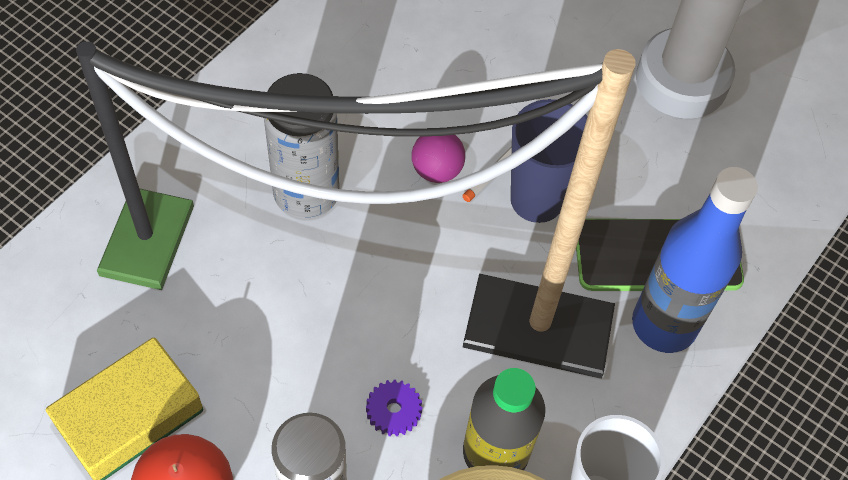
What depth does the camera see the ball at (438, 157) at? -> 107.3 cm
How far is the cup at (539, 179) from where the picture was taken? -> 101.9 cm
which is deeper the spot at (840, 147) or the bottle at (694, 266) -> The spot at (840, 147)
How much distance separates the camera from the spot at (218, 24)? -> 224.2 cm
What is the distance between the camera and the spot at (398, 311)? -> 104.5 cm
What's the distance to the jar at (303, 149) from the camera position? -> 98.2 cm
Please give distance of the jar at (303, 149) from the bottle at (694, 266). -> 33.2 cm
